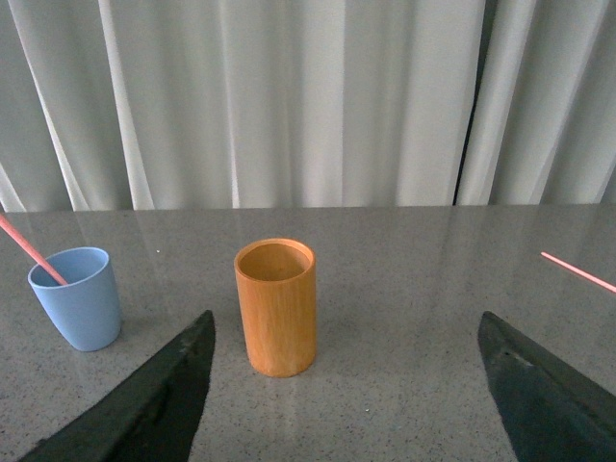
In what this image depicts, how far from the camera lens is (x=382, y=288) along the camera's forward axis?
1.780ft

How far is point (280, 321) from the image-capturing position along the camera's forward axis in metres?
0.365

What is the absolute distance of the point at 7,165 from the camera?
0.705m

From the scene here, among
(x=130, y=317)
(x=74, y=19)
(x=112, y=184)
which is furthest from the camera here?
(x=112, y=184)

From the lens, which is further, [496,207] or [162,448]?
[496,207]

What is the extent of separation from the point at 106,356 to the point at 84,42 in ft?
1.704

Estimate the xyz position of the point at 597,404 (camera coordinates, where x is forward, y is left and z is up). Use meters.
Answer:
(0.067, -0.051, -0.030)

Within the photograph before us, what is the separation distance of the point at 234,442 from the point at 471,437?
21.7cm

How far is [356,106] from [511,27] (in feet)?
0.899

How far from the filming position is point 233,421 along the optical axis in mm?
366

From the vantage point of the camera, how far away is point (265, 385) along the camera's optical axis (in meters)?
0.400

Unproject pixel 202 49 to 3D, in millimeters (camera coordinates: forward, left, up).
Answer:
(643, 179, 315)

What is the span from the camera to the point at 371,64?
64.4 centimetres

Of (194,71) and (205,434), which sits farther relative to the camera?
(194,71)

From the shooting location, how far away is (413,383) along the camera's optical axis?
1.320 ft

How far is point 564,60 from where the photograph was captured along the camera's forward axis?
64.8 cm

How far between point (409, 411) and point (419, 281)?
22.0cm

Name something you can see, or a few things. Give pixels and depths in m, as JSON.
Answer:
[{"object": "blue cup", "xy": [78, 299], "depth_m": 0.391}, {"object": "thin pink-red stick", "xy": [579, 272], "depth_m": 0.568}, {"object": "holder", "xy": [276, 313], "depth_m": 0.359}]
